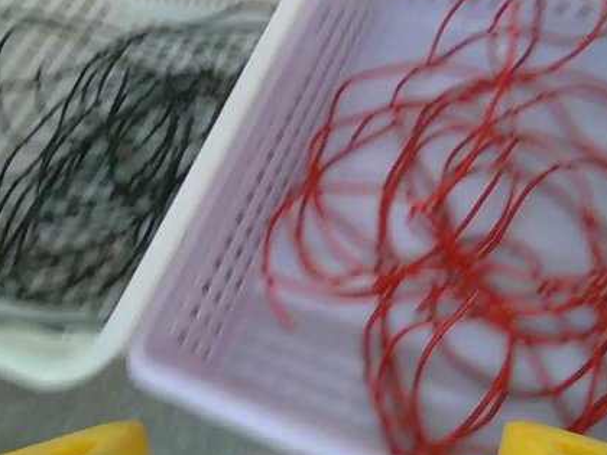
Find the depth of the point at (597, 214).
About 326 millimetres.

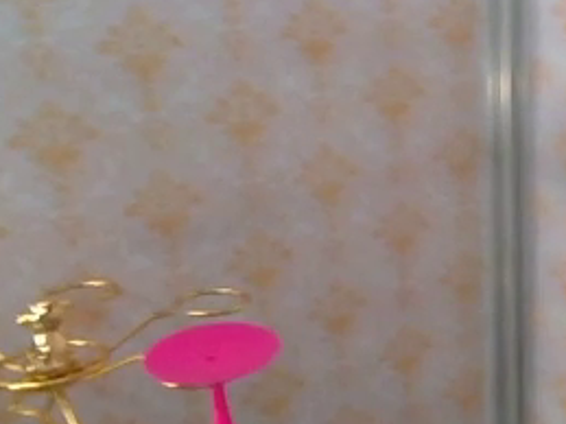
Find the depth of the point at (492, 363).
About 867 millimetres.

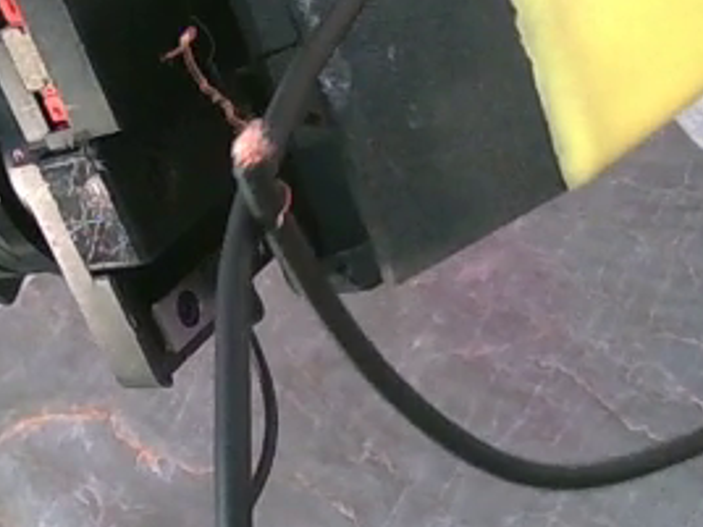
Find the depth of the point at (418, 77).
About 141 millimetres.

